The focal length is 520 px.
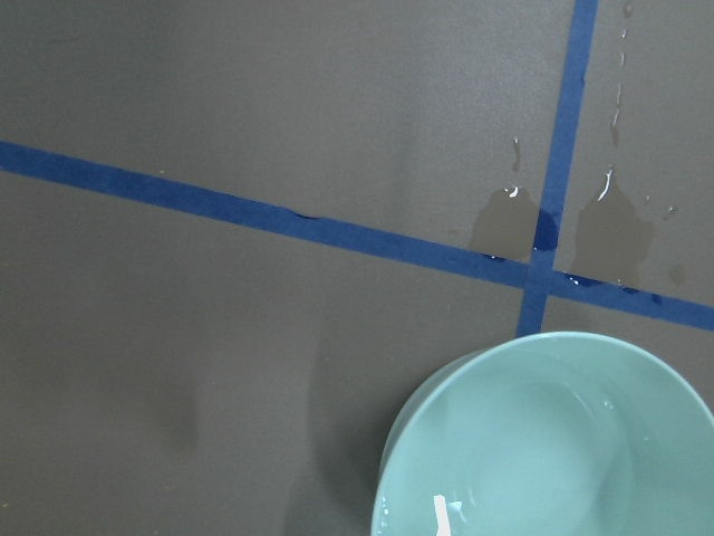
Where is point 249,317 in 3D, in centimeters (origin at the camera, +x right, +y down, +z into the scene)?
(-4.0, 1.7, 19.0)

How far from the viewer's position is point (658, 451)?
0.597 feet

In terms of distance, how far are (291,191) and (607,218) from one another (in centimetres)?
12.6

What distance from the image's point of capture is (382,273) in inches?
7.74

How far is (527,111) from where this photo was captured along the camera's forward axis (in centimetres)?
20.4

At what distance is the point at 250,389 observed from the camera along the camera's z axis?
0.623 ft

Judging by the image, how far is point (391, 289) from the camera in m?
0.197

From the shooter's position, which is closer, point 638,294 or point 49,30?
point 49,30

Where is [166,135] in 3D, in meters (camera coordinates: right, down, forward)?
(-0.069, -0.048, 0.186)

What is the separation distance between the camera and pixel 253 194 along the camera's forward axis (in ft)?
0.624

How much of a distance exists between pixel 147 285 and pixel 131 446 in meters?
0.058

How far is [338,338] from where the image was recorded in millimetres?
194

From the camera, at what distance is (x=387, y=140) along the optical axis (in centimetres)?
19.7

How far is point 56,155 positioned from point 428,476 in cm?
17.7

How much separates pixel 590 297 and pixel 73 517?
21.0 centimetres

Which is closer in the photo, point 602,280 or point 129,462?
point 129,462

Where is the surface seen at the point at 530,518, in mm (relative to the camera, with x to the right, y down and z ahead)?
(66, 95, 198)

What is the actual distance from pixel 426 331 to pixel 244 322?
6.9 cm

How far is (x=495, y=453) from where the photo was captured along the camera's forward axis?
0.197 m

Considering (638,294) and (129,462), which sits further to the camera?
(638,294)

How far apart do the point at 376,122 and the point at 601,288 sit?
11.2 centimetres
